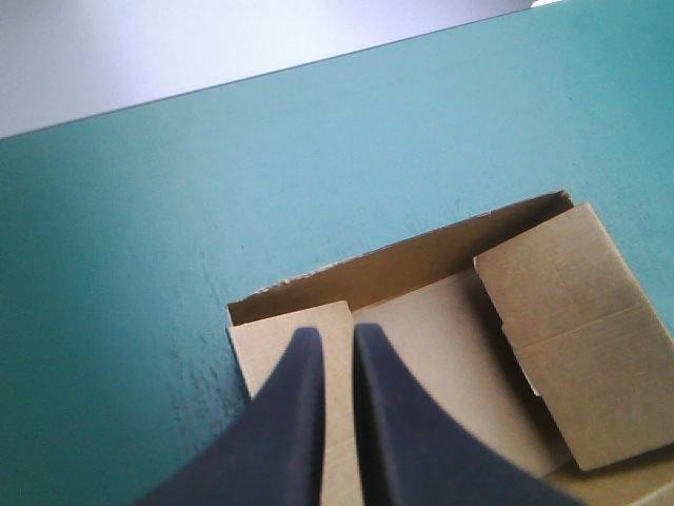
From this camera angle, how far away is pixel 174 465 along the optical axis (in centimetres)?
38.9

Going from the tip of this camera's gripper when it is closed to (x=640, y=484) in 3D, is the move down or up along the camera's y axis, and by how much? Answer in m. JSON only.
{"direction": "down", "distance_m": 0.124}

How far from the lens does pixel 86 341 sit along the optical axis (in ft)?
1.367

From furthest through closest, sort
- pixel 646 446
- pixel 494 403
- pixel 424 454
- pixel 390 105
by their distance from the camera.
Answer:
pixel 390 105, pixel 494 403, pixel 646 446, pixel 424 454

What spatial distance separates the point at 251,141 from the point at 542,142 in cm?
30.3

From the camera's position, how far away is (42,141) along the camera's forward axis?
19.02 inches

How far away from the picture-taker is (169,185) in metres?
0.480

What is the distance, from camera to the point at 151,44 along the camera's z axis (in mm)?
564

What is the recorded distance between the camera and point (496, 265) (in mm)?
408

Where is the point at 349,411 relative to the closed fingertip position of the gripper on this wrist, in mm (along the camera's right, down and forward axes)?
(9, 91, 228)

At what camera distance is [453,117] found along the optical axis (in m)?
0.550

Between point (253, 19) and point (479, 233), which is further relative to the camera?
point (253, 19)

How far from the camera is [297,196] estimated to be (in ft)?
1.609

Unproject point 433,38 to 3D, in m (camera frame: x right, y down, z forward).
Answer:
(0.113, -0.214, 0.594)

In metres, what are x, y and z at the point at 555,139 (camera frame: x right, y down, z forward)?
(0.235, -0.092, 0.555)

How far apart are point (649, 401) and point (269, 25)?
50.7 centimetres

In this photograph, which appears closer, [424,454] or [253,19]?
[424,454]

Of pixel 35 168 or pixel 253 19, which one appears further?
pixel 253 19

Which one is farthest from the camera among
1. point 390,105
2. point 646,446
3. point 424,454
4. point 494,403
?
point 390,105

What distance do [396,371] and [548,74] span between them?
0.583 metres

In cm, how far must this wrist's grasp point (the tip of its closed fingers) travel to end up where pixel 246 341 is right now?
21.9

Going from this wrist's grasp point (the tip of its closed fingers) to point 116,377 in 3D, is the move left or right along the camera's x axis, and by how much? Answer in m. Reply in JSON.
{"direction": "left", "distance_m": 0.170}

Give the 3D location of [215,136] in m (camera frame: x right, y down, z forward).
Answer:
(-0.114, -0.088, 0.506)

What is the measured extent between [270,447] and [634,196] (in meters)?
0.565

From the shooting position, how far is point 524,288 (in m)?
0.392

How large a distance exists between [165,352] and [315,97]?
0.946 ft

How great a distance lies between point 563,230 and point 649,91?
33.7 centimetres
